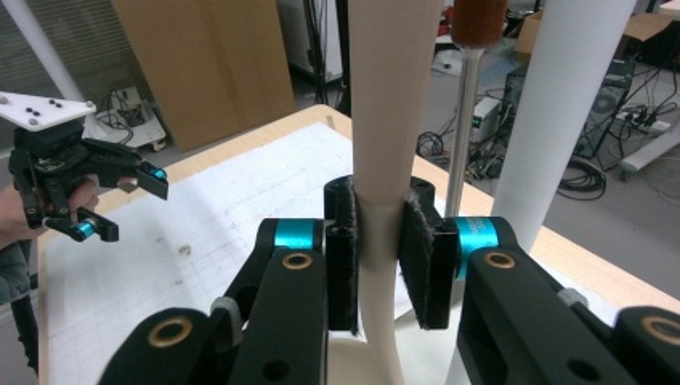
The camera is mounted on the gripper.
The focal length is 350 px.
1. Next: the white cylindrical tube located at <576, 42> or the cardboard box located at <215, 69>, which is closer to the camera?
The white cylindrical tube
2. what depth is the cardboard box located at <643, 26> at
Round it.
199 centimeters
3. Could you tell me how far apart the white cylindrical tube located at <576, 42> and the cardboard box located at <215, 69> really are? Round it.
198 centimeters
